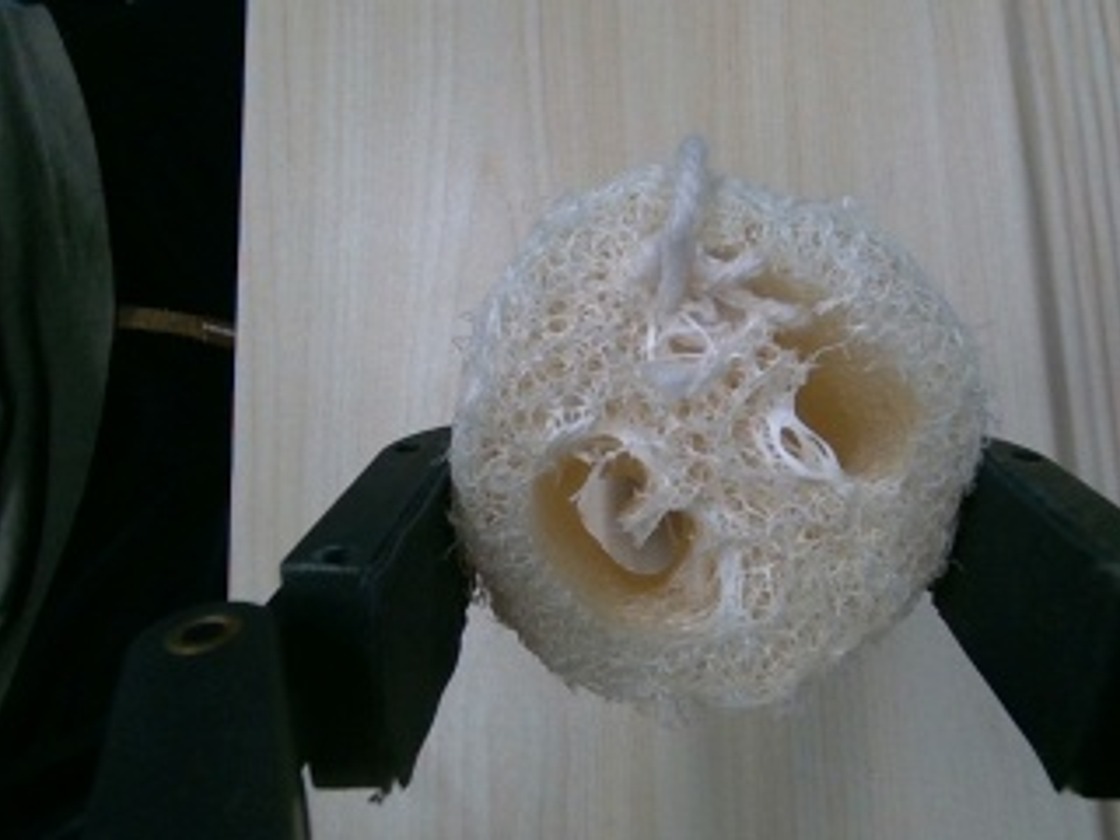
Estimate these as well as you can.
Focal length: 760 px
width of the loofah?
Best guess: 1.9 in.
